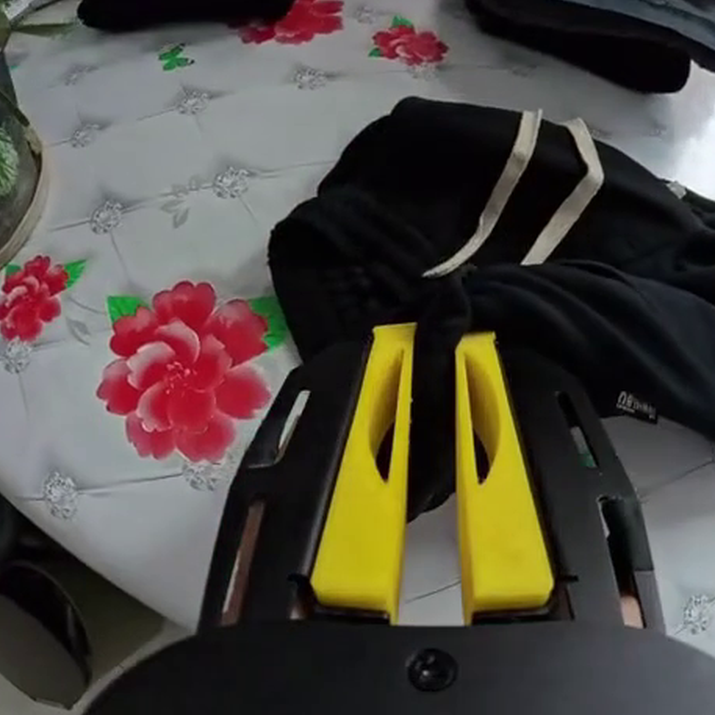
Estimate the camera's range to the point at (x=75, y=221). I need it in centimetres. Roughly is fine. Spell it out.

thirty-nine centimetres

Give the depth of the point at (x=155, y=224) relative to the camera. I need it in centimetres. Roughly is fine. Spell it out.

thirty-eight centimetres

Estimate the depth separation of the point at (x=219, y=280) relative to the point at (x=526, y=684). I need it in centimetres. Roughly is fine. Spell it out.

thirty-two centimetres

I'd like to know which is nearer the camera: the point at (x=165, y=3) or the point at (x=684, y=592).

the point at (x=684, y=592)

